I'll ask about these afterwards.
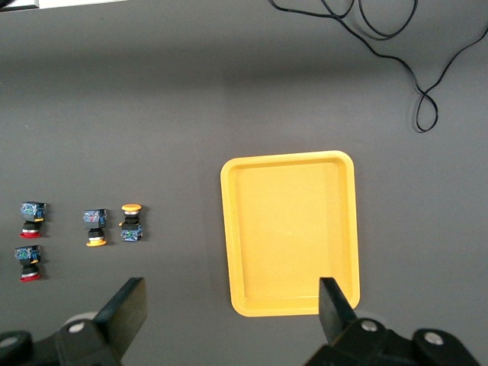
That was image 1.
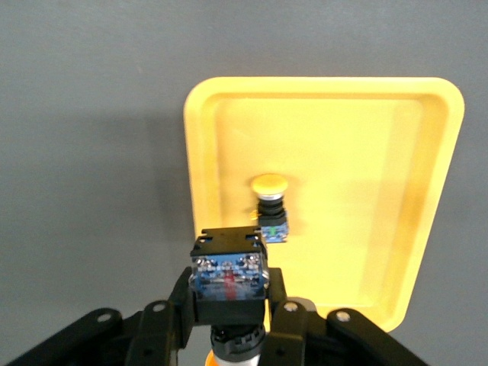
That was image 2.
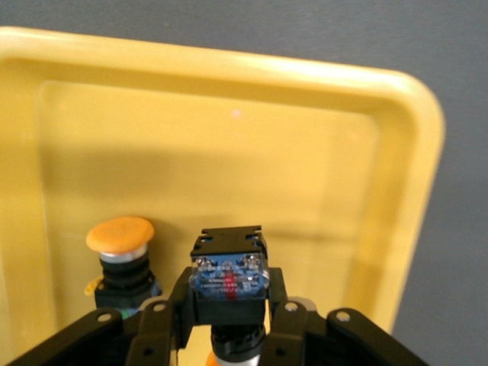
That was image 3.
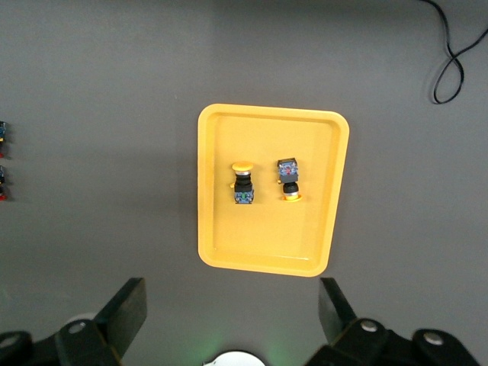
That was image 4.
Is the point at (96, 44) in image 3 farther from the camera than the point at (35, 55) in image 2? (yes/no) No.
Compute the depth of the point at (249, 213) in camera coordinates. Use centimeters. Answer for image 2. 36.2 cm.
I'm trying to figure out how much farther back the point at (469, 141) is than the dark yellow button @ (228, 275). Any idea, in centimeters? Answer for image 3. 6.3 cm.
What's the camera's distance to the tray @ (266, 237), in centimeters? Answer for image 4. 61.9 cm.
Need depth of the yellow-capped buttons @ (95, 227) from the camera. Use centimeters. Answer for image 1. 63.9 cm.
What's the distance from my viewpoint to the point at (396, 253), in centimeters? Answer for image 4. 60.0 cm.
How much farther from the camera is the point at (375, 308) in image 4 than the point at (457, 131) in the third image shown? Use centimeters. 45.7 cm.
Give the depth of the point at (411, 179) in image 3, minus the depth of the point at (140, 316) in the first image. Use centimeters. 2.8 cm.
